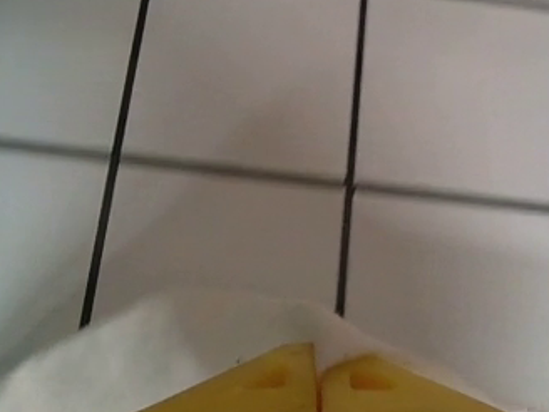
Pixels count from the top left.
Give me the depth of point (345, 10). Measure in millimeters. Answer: Somewhere near 298 mm.
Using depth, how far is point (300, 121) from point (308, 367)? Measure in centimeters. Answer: 21.0 cm
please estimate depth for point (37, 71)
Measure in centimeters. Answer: It's 28.5 cm away.
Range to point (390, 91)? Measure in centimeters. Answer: I'd say 29.2 cm.
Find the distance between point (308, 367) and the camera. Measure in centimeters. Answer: Maybe 8.5 cm.
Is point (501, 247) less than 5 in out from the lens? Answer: No.
